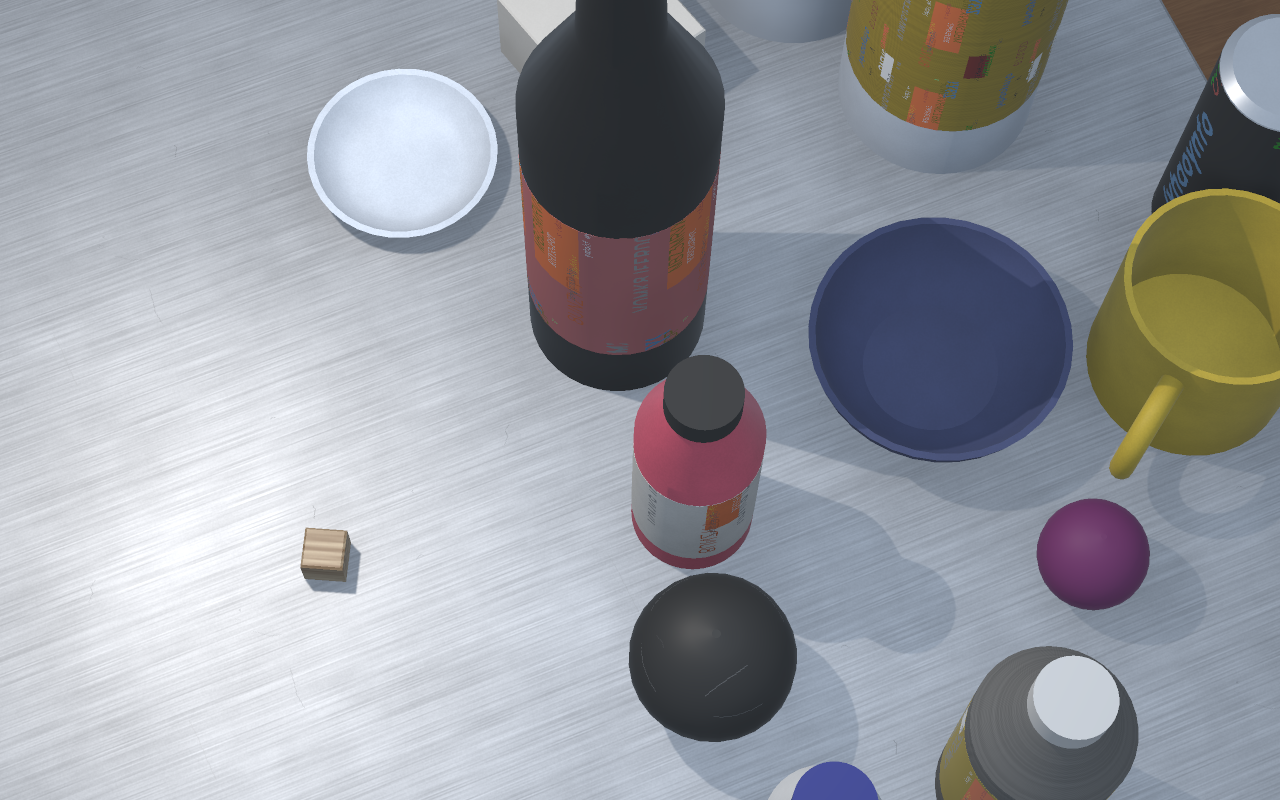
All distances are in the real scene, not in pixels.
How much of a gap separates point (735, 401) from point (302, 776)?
0.242m

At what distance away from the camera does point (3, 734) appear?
954 millimetres

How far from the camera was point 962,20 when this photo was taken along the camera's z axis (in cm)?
93.4

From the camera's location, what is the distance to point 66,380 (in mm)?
1012

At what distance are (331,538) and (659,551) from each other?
0.135m

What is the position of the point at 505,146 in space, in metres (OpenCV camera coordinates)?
(-0.060, -0.113, 1.057)

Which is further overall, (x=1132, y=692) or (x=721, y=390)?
(x=1132, y=692)

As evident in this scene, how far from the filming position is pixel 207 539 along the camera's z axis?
3.235ft

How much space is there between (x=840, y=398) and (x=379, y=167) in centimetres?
23.1

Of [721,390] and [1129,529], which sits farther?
[1129,529]

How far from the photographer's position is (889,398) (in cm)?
101.0

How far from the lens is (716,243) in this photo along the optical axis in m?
1.040

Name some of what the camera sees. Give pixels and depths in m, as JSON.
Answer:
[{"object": "ball", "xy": [1093, 554], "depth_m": 0.943}, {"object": "bowl", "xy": [940, 339], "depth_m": 1.020}]

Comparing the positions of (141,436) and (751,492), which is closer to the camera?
(751,492)

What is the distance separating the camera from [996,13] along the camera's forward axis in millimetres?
928

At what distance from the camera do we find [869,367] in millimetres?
1015

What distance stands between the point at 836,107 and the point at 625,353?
0.173 metres

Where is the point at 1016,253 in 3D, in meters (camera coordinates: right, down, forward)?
(0.159, -0.062, 1.001)
